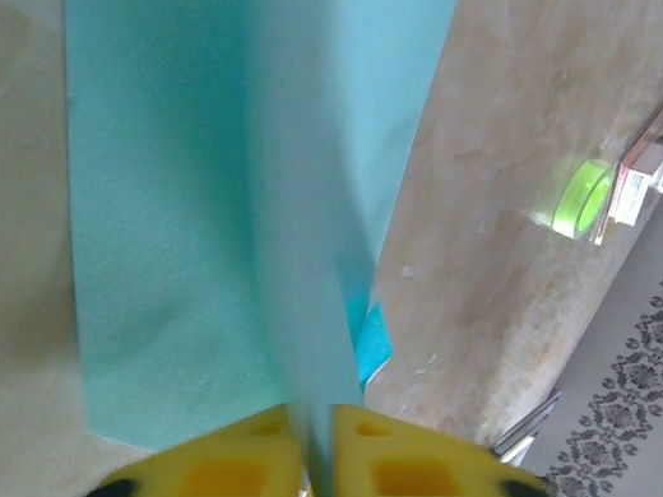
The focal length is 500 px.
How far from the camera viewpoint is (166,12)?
8.0 centimetres

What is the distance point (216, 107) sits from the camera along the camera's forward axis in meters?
0.095

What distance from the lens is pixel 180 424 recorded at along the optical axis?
130mm

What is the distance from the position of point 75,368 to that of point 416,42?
110 millimetres

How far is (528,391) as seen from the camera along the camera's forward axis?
50.4 cm

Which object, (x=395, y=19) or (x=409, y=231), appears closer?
(x=395, y=19)

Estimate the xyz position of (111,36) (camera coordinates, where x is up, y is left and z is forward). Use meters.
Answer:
(0.033, 0.034, 0.076)

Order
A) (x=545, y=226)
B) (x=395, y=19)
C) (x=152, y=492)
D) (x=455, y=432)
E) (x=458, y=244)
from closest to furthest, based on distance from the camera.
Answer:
1. (x=152, y=492)
2. (x=395, y=19)
3. (x=458, y=244)
4. (x=545, y=226)
5. (x=455, y=432)

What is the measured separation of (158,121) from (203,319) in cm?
5.0

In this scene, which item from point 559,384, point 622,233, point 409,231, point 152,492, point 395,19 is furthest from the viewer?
point 559,384

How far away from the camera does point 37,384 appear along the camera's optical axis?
9.4cm

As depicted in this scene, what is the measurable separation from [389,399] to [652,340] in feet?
1.694

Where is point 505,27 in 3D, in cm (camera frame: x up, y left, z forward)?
(7.0, -5.5, 15.9)

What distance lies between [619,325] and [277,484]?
0.674 metres

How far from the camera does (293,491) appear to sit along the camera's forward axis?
0.207 ft

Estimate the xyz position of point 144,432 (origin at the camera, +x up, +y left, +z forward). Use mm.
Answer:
(-45, 46, 122)

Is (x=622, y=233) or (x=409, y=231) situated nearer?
(x=409, y=231)

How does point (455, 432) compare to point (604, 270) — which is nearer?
point (455, 432)

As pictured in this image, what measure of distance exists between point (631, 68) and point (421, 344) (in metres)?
0.188

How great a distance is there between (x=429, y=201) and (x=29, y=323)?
0.418 feet

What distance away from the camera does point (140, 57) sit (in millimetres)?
80

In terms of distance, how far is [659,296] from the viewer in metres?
0.603

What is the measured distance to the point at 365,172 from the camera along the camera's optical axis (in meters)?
0.138
